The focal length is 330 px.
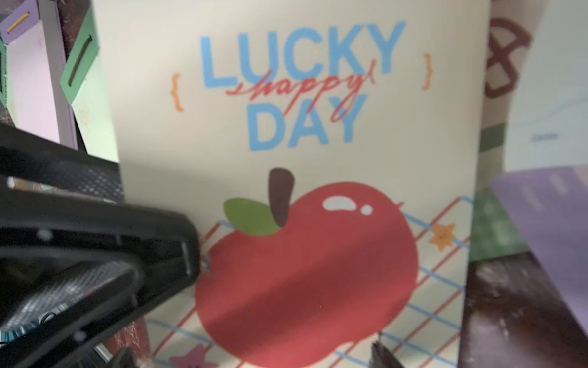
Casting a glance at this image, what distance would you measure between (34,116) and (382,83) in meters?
0.32

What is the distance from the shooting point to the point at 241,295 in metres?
0.09

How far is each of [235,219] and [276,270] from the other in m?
0.02

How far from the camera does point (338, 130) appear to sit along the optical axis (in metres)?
0.08

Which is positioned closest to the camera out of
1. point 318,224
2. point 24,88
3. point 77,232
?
point 77,232

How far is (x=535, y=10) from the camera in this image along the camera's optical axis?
0.285 feet

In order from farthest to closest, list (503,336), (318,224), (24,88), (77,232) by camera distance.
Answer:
(24,88), (503,336), (318,224), (77,232)

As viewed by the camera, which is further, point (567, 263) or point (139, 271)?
point (567, 263)

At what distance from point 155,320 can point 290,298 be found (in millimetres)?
38

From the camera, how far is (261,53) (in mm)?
74

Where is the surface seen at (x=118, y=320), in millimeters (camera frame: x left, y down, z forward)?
(43, 31, 77)

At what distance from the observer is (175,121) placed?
74 millimetres

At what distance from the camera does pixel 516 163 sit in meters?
0.10

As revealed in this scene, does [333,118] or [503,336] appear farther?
[503,336]

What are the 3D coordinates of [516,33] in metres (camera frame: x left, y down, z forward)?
(-0.054, -0.035, 0.090)

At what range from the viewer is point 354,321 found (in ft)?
0.34

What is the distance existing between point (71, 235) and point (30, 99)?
29.3cm

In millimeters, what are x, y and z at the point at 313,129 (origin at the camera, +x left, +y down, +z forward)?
(-4, -13, 82)

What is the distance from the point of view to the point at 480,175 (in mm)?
104

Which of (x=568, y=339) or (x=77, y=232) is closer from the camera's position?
(x=77, y=232)

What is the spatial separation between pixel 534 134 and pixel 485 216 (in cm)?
2.5

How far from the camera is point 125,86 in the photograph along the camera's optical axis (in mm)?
70

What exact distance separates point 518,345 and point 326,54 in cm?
9.8
